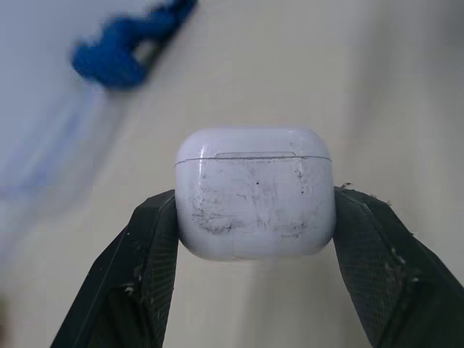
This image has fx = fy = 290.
The depth of the lid seen at (250,143) is 8.7 centimetres.
To grasp the white case seen at (255,199), the gripper must open about 4.8 centimetres.
